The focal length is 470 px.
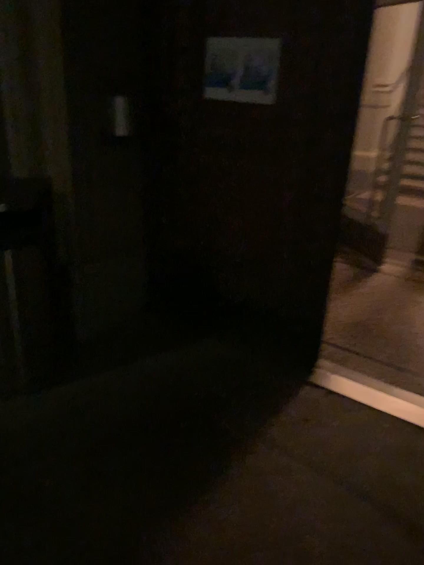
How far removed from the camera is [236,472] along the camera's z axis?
1.99m

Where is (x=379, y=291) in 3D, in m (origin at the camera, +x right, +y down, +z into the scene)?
(1.36, 0.12, 3.81)

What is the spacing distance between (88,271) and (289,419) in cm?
144

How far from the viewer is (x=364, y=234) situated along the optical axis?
4.12 m

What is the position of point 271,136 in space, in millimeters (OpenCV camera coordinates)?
(307, -707, 2389)

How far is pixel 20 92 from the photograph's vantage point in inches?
93.2

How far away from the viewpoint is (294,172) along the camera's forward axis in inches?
93.3

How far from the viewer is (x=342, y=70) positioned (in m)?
2.08

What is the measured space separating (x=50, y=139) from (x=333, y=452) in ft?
6.76

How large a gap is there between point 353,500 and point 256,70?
2.00 meters

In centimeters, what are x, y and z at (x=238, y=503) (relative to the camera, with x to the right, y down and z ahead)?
(11, 89, 185)

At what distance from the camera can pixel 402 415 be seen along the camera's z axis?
2.36 metres

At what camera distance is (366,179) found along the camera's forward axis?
398cm

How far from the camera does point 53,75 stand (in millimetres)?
2318

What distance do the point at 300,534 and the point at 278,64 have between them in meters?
2.04

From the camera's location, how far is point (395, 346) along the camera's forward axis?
3.05 meters
